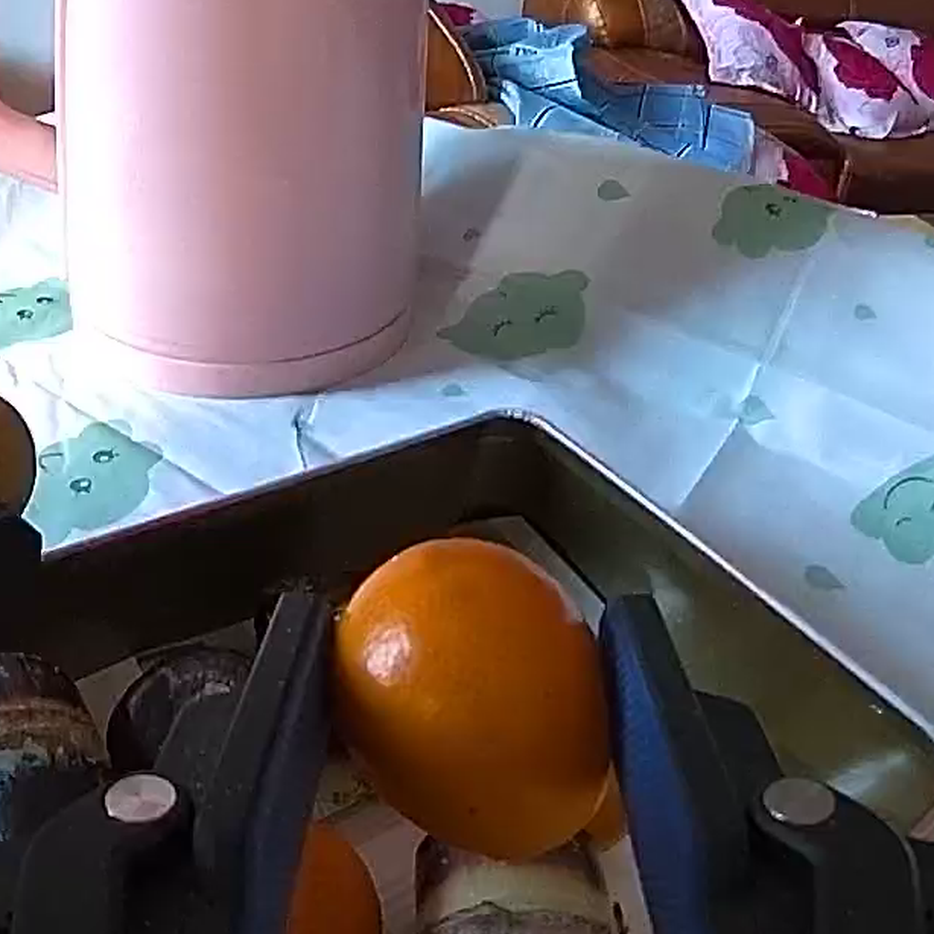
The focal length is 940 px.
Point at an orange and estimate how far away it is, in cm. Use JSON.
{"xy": [469, 709], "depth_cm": 10.0}
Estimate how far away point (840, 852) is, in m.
0.068
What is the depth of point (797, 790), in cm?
7.7
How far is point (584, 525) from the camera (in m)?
0.240
